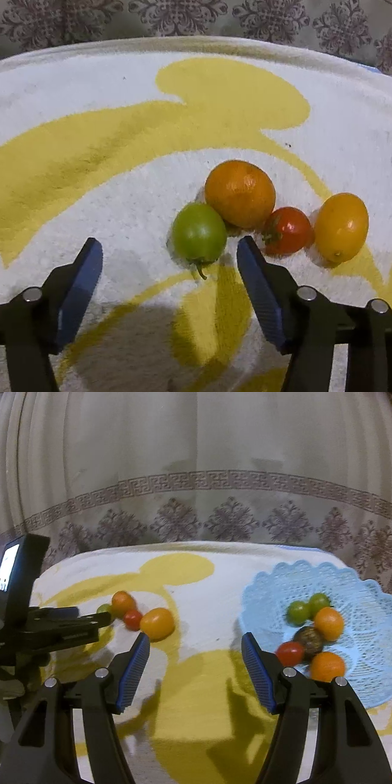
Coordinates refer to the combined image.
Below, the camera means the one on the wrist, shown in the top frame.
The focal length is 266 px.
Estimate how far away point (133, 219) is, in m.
0.145
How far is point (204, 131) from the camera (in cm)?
19.5
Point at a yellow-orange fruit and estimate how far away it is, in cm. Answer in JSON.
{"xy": [341, 226], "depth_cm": 12.0}
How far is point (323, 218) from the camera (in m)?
0.130
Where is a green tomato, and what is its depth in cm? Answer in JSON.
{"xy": [199, 232], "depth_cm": 12.2}
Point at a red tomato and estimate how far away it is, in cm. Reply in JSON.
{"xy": [288, 231], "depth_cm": 12.6}
